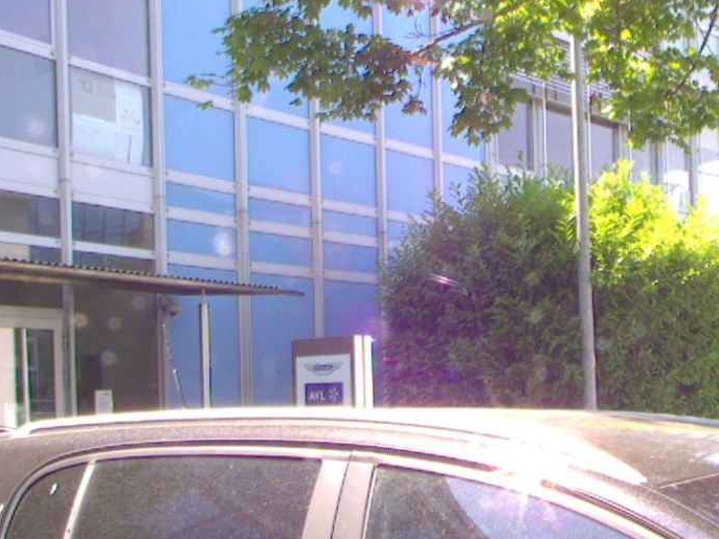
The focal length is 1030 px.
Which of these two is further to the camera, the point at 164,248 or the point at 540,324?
the point at 164,248

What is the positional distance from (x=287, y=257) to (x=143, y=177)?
2179 mm

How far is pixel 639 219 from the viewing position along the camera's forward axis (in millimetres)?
11307

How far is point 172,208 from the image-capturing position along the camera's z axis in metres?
12.1

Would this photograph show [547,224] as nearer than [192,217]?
Yes

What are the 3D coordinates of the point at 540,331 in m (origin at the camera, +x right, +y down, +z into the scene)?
(1.87, 0.61, 10.46)

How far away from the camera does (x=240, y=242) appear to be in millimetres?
12762

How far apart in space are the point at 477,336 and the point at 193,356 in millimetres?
3373

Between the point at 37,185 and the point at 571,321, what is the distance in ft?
18.3

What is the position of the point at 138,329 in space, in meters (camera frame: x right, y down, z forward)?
(-2.49, 0.67, 12.01)

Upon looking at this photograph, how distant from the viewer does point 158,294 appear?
11.8 m

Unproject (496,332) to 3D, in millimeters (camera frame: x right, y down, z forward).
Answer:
(1452, 634, 10736)

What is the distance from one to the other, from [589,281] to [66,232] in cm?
538

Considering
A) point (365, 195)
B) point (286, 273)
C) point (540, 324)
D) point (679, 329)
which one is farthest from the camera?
point (365, 195)

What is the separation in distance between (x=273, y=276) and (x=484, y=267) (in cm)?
319

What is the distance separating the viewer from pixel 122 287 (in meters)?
11.2

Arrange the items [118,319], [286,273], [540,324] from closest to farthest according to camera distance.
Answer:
1. [540,324]
2. [118,319]
3. [286,273]

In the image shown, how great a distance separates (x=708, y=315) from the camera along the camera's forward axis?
11.5 metres

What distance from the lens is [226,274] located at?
12.6 m

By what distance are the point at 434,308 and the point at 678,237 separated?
2.72 m

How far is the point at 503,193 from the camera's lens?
11720 millimetres

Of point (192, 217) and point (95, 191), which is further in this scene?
point (192, 217)

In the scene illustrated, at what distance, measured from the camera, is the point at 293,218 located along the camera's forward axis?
1343 cm
